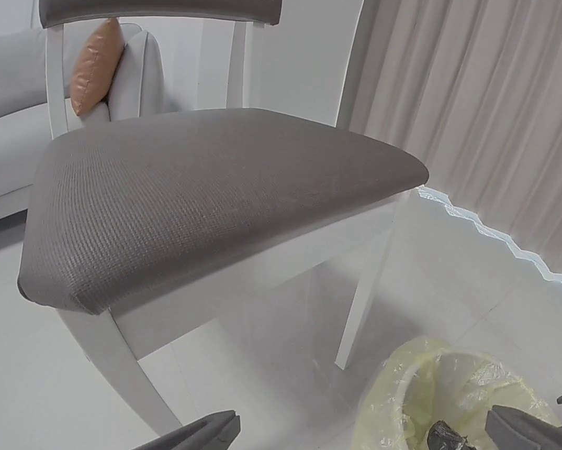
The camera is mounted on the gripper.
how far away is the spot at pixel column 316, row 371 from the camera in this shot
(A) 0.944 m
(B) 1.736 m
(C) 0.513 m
(C)
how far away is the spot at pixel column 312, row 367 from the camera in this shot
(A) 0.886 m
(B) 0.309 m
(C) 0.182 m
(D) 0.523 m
(D)
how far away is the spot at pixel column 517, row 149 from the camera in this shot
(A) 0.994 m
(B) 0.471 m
(A)
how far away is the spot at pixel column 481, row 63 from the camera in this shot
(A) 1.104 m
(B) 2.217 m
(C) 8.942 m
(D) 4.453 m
(A)
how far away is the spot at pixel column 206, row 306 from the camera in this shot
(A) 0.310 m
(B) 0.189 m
(B)
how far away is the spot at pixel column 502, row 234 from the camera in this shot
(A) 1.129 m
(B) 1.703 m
(A)
